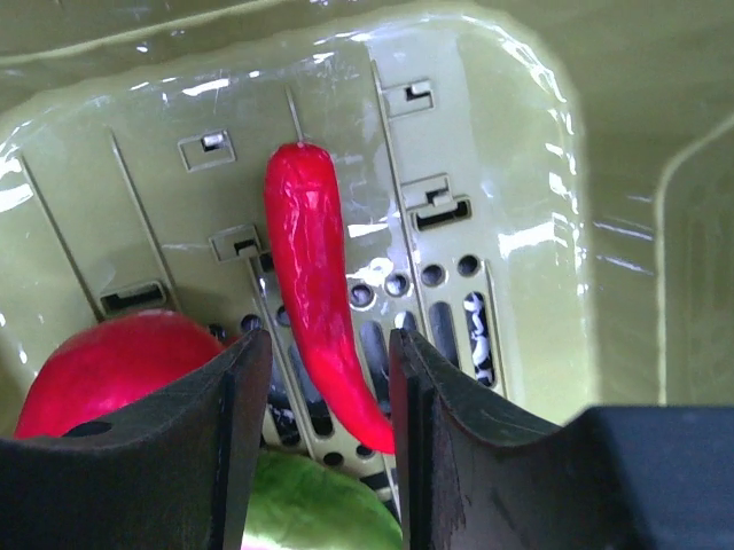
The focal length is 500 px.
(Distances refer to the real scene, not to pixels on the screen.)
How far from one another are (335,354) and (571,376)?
123mm

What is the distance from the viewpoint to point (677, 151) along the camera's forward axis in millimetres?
160

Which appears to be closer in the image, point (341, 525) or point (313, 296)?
point (313, 296)

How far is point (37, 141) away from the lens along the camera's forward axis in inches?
6.60

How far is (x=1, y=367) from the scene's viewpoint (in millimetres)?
184

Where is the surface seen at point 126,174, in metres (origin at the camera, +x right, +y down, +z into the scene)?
(-0.086, -0.036, 0.176)

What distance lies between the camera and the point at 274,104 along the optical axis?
0.177m

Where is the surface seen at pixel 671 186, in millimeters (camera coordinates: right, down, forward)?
(104, -30, 171)

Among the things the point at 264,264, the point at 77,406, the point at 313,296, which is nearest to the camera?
the point at 77,406

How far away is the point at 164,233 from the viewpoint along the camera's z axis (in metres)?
0.187

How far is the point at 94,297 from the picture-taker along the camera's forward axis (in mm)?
190

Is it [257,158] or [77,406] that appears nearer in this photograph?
[77,406]

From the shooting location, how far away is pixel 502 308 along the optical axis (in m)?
0.223

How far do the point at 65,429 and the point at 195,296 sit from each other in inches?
2.86

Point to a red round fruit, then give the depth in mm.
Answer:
(115, 367), 143 mm

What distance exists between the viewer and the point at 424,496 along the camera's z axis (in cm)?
9.8

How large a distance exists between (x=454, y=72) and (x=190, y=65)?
93 millimetres

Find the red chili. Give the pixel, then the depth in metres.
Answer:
(311, 275), 0.173 metres

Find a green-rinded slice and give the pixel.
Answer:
(311, 516)

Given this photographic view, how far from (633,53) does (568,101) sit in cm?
4.0
